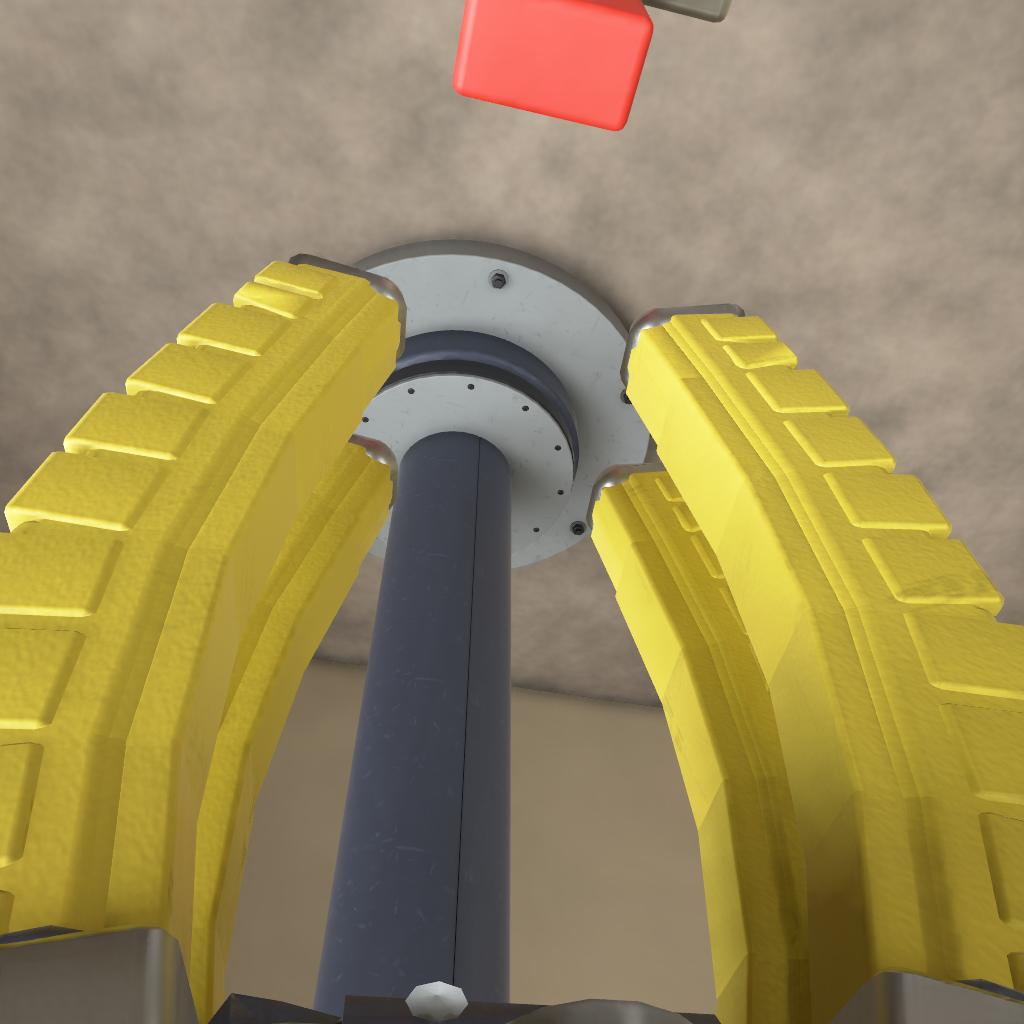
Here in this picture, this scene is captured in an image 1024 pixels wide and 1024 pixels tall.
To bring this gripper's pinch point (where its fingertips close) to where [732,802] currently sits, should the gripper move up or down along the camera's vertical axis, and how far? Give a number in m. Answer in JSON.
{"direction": "down", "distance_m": 0.049}

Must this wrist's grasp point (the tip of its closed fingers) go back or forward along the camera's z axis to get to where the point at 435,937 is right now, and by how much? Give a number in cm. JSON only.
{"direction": "forward", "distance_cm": 51.1}

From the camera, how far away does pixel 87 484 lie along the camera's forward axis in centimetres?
8.8

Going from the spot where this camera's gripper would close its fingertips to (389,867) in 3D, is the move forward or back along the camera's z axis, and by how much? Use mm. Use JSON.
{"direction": "forward", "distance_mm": 552}

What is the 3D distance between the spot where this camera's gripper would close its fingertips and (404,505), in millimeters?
926

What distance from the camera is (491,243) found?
112.7 cm

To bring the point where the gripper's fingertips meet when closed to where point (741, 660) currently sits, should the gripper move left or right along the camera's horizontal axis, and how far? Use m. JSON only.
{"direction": "right", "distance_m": 0.033}

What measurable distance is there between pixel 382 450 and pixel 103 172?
1107 millimetres

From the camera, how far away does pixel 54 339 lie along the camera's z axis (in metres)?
1.218

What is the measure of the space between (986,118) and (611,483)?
112.0 cm

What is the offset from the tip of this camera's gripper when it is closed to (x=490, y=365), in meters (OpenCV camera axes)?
(-0.026, -0.168, 0.974)

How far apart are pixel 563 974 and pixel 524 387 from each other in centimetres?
85.1

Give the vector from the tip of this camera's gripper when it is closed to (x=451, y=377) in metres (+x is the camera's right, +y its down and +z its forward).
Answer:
(-0.072, -0.149, 0.947)

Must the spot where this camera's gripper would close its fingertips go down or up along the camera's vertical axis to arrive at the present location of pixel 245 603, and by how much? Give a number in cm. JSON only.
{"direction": "down", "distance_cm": 2.4}

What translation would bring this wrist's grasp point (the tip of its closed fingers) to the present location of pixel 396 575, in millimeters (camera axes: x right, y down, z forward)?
(-123, 83, 823)

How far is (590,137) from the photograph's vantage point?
3.432 feet

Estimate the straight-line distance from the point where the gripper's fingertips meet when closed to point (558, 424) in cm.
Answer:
100.6

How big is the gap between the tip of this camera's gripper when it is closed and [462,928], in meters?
0.619

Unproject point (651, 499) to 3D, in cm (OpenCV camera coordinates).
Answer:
(2.3, -0.2, 14.8)

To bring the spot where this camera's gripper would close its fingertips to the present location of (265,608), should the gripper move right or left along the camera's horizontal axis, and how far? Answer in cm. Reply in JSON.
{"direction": "left", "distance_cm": 3.2}
